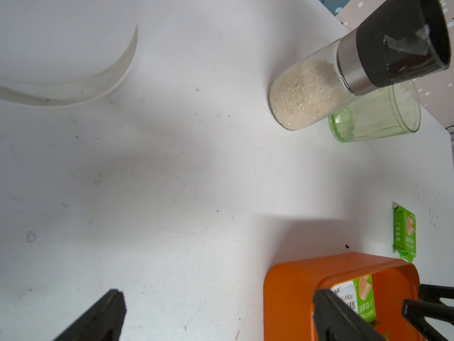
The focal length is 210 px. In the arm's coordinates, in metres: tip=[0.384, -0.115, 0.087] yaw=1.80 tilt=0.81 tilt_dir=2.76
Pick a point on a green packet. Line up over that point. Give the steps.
Green packet: at (404, 219)
Spot straight below the gripper: (170, 266)
Offset right in the image: about 0.388 m
Offset up in the image: about 0.032 m
Image right, in the arm's axes = (cos(yaw), sin(yaw)) = (cos(1.80), sin(1.80)) = (-0.227, 0.974)
Image up, in the arm's axes = (-sin(yaw), cos(yaw)) = (-0.974, -0.227)
Move = offset right * image right + offset up * image up = 0.388 * (-0.227, 0.974) + 0.032 * (-0.974, -0.227) = (-0.119, 0.371) m
Target = tip + move = (0.384, -0.115) + (-0.119, 0.371) = (0.265, 0.256) m
Distance to move = sqrt((-0.119)^2 + 0.371^2) = 0.390 m
Lined up before moving (within 0.02 m)? 0.390 >= 0.02, so no
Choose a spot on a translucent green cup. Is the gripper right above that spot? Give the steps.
Translucent green cup: at (384, 114)
Spot straight below the gripper: (170, 266)
Offset right in the image: about 0.212 m
Offset up in the image: about 0.139 m
Image right, in the arm's axes = (cos(yaw), sin(yaw)) = (cos(1.80), sin(1.80)) = (-0.227, 0.974)
Image up, in the arm's axes = (-sin(yaw), cos(yaw)) = (-0.974, -0.227)
Move = offset right * image right + offset up * image up = 0.212 * (-0.227, 0.974) + 0.139 * (-0.974, -0.227) = (-0.184, 0.175) m
Target = tip + move = (0.384, -0.115) + (-0.184, 0.175) = (0.200, 0.060) m
Distance to move = sqrt((-0.184)^2 + 0.175^2) = 0.254 m
Lined up (within 0.02 m)? 0.254 >= 0.02, so no
